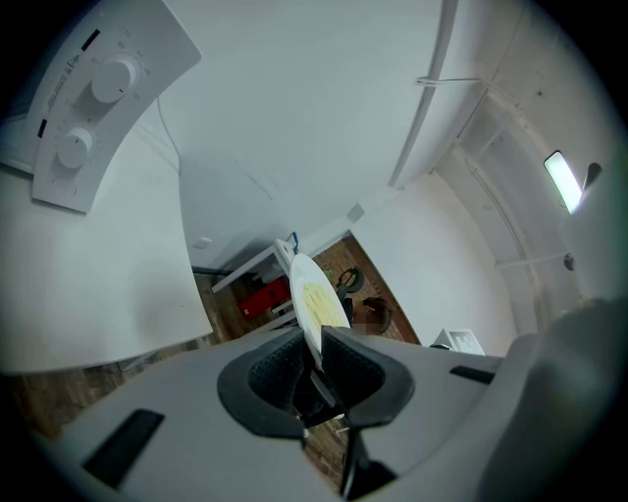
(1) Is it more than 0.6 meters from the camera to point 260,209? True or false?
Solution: true
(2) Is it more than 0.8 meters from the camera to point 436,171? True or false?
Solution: true
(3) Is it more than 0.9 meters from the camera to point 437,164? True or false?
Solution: true
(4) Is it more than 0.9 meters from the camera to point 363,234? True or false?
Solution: true
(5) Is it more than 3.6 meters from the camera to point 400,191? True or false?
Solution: false
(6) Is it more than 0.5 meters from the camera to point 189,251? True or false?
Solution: true
